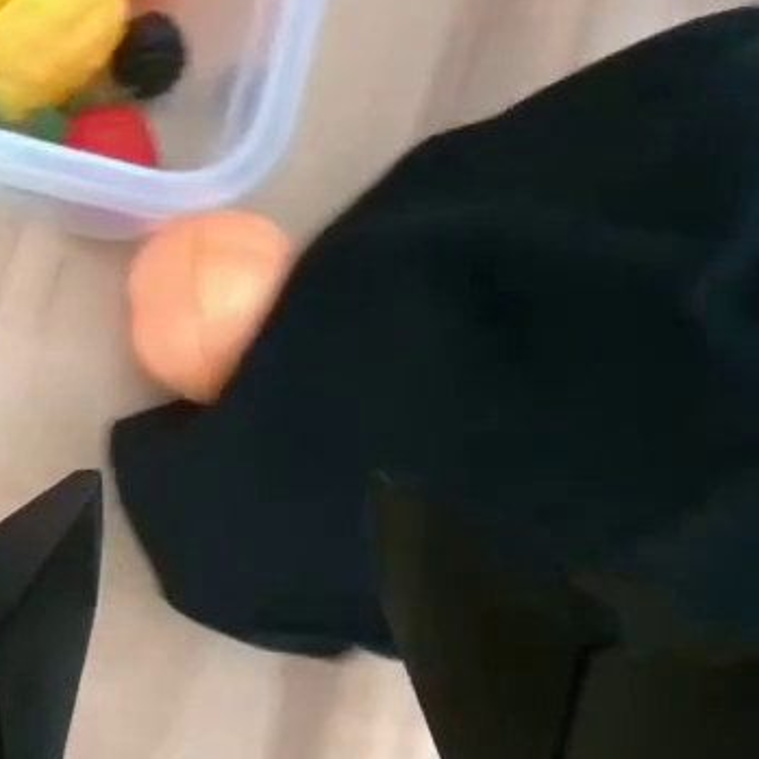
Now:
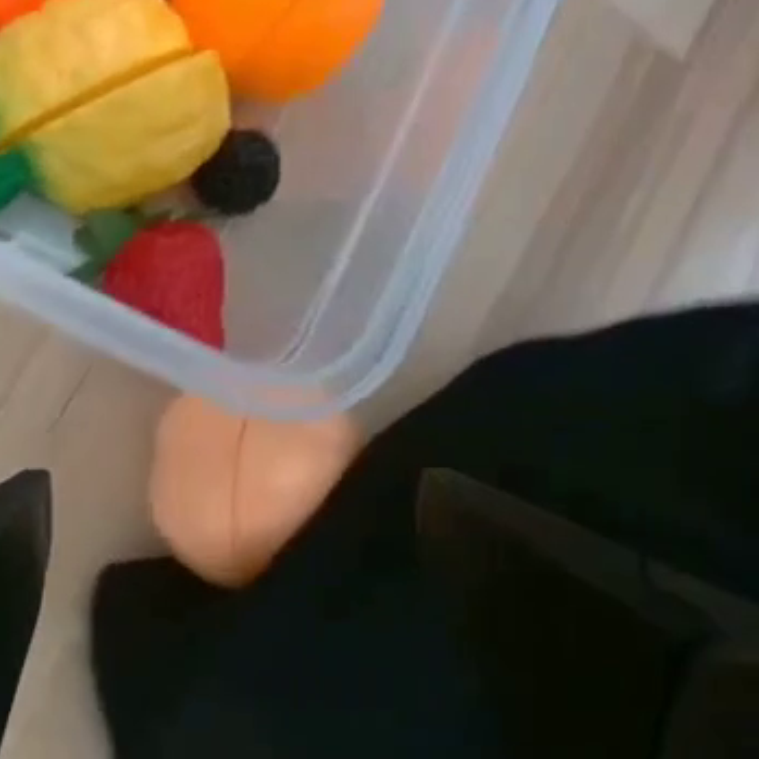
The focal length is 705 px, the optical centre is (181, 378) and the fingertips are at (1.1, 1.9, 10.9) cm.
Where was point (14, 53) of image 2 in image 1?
out of view
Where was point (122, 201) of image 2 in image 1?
[52, 98]
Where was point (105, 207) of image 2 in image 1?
[39, 106]
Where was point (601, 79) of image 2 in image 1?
out of view
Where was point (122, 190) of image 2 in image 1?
[50, 86]
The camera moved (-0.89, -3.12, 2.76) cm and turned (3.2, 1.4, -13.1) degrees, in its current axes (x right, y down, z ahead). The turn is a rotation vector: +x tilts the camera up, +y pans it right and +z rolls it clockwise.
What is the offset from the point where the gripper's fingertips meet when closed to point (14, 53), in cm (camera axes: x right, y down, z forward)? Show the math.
In image 1: out of view, so can't triangulate
Depth by eye ≈ 15.4 cm
Right of the camera = (x − centre x) × depth / focal length = (14 − 181) × 15.4 / 705 = -3.6 cm
Down from the camera = (y − centre y) × depth / focal length = (53 − 378) × 15.4 / 705 = -7.1 cm
From the fingertips = (right, down, depth) − fingertips = (-3.6, -7.1, 15.4) − (1.1, 1.9, 10.9) = (-4.7, -9.0, 4.5) cm
Between the fingers? no
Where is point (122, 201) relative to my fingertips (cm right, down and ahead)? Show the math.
In image 1: (52, 98)
Lens distortion: small
Corrected for the turn = (52, 98) rotated by (-3.2, -1.4, 13.1) degrees = (99, 118)
Shift in y = 118 − 201 = -83 px
Pixels from centre = 118 − 378 = -260 px
Depth = (focal length × move down − pixels from centre × move ahead) / shift = (705 × (-3.12) − (-260) × 2.76) / (-83) = (-2199.6 − (-717.6)) / (-83) = -1482 / (-83) = 17.9 cm
Right of the camera = (x − centre x) × depth / focal length = (122 − 181) × 17.9 / 705 = -1.5 cm
Down from the camera = (y − centre y) × depth / focal length = (201 − 378) × 17.9 / 705 = -4.5 cm
From the fingertips = (right, down, depth) − fingertips = (-1.5, -4.5, 17.9) − (1.1, 1.9, 10.9) = (-2.6, -6.4, 7.0) cm
Between the fingers? no
